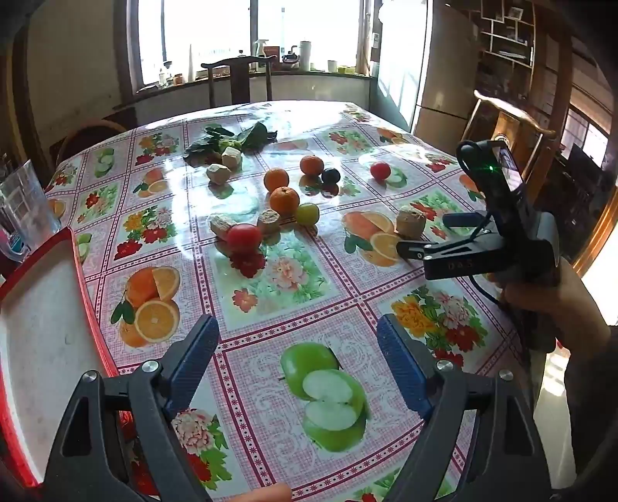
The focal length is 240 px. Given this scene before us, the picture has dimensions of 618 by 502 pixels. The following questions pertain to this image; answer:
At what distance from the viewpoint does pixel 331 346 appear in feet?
0.56

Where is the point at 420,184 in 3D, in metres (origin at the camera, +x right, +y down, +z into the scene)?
(0.173, -0.096, 0.292)

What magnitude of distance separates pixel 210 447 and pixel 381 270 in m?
0.21

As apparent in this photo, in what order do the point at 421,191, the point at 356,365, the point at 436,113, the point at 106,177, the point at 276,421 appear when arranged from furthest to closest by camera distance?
the point at 436,113, the point at 106,177, the point at 421,191, the point at 356,365, the point at 276,421

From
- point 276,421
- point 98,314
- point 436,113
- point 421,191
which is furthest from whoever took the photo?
point 436,113

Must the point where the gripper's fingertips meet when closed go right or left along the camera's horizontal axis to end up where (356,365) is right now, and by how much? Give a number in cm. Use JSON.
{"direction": "right", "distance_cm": 4.5}

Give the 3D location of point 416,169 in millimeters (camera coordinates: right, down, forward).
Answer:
(183, -127, 314)

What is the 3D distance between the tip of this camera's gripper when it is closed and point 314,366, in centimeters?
5.9

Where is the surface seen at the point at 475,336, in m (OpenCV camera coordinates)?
(0.162, 0.076, 0.161)

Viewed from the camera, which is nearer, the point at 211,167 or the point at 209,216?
the point at 209,216

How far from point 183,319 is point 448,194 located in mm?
355

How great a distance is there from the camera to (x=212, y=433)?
5.02 inches

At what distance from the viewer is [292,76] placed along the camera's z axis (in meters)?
1.31

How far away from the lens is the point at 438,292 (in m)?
0.19

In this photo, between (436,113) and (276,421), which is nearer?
(276,421)

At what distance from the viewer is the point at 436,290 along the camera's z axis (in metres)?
0.19

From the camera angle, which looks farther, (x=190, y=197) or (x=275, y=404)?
(x=190, y=197)

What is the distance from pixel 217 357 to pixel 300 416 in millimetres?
78

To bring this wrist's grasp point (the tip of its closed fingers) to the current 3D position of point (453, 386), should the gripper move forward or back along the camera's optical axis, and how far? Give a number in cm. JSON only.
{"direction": "back", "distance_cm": 7.4}

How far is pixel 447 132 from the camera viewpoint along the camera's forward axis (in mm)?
1309

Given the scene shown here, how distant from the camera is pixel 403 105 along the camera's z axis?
4.213 ft

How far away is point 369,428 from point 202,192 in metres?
0.32

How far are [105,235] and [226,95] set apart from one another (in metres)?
1.39

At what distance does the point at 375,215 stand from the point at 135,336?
0.28 m

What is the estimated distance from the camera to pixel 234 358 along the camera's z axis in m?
0.17

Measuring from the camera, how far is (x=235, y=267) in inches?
8.60

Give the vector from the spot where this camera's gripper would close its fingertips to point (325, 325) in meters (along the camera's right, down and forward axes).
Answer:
(0.023, 0.022, 0.051)
